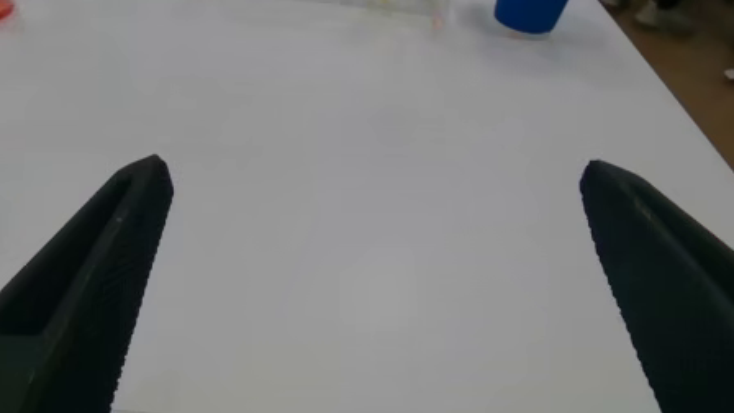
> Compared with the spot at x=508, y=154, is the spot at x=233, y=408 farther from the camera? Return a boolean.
false
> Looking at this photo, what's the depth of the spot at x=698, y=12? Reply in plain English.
From the viewpoint of this photo, the spot at x=698, y=12 is 2629 mm away.
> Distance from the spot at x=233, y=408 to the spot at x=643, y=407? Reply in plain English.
The 3D distance between the spot at x=643, y=407 and the spot at x=233, y=408 comes to 181 mm.
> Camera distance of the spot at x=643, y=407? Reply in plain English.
Along the camera's viewing axis, the spot at x=643, y=407 is 245 mm out.
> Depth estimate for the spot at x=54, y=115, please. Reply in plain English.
Measured from the camera, the spot at x=54, y=115 is 338 mm away.
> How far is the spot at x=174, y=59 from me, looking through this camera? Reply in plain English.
The spot at x=174, y=59 appears at a camera distance of 404 mm.
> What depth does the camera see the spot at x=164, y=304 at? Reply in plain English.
The range from the camera to the spot at x=164, y=304 is 247 mm.
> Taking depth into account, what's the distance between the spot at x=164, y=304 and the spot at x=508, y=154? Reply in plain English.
Measured point to point, the spot at x=164, y=304 and the spot at x=508, y=154 are 243 mm apart.
